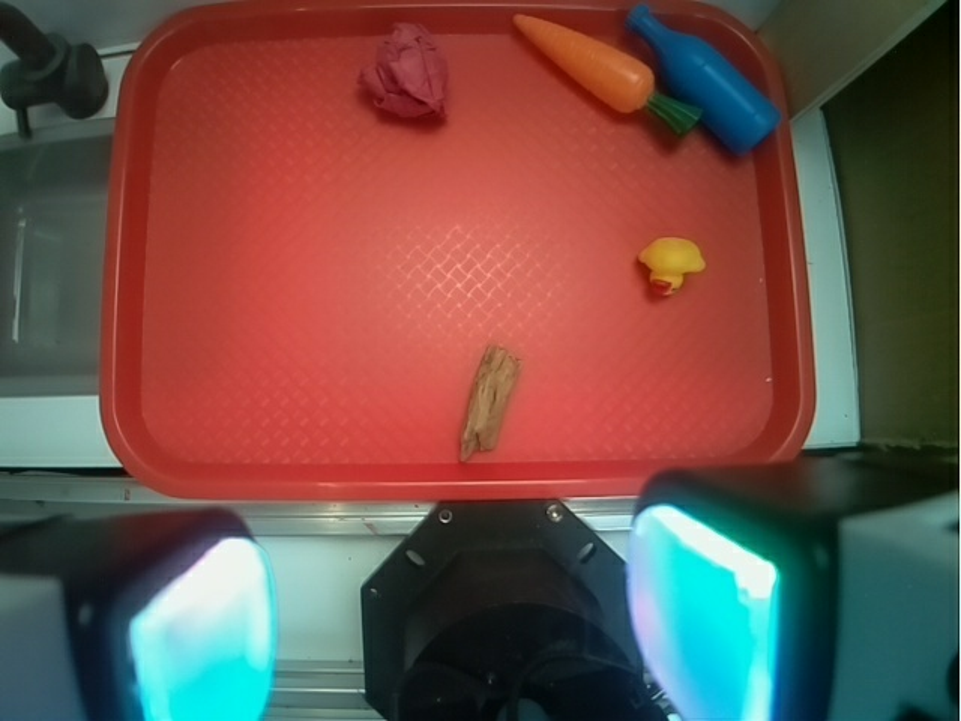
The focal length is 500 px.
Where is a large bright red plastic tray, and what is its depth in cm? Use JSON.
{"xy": [299, 299], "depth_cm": 29.1}
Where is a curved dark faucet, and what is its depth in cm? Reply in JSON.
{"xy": [45, 74], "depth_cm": 27.4}
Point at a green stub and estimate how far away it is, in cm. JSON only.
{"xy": [674, 113], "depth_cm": 28.3}
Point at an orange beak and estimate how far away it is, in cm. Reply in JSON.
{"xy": [664, 286], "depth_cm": 28.5}
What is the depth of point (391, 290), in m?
0.291
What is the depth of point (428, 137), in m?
0.298
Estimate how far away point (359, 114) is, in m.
0.300
